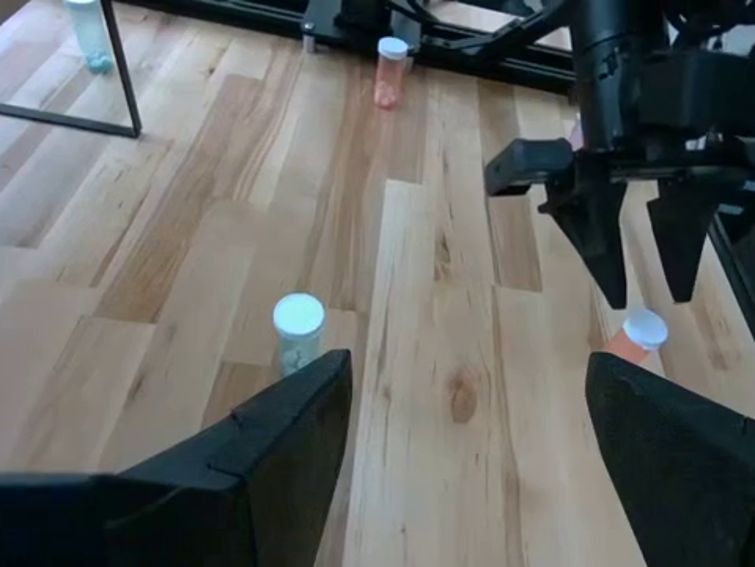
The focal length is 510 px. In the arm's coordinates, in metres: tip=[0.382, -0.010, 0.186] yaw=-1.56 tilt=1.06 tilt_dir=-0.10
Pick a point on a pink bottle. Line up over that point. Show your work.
Pink bottle: pixel (392, 48)
Where the gripper would land: below the picture
Gap right in the picture ≈ -0.025 m
Gap up in the picture ≈ 0.411 m
Picture right, in the arm's axes = (cos(yaw), sin(yaw)) = (cos(-1.56), sin(-1.56)) = (0.011, -1.000)
Picture up, in the arm's axes = (-sin(yaw), cos(yaw)) = (1.000, 0.011)
Move = gap right × picture right + gap up × picture up = -0.025 × (0.011, -1.000) + 0.411 × (1.000, 0.011) = (0.411, 0.030) m
Target = tip + move = (0.382, -0.010) + (0.411, 0.030) = (0.793, 0.020) m
Length of the move = √(0.411² + 0.030²) = 0.412 m
Lined up already (within 0.02 m)? 0.412 ≥ 0.02, so no
